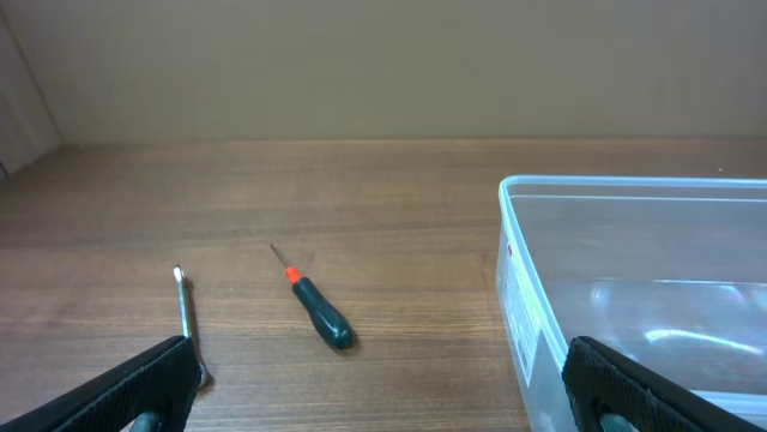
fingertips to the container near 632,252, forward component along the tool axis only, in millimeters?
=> about 211 millimeters
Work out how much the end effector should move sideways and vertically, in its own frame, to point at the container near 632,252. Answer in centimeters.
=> right: 21.1 centimeters, then down: 9.9 centimeters
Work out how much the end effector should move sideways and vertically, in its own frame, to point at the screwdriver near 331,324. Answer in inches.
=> left: 1.5 inches, then down: 5.1 inches
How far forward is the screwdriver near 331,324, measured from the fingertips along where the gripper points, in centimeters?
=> about 15.6 centimeters
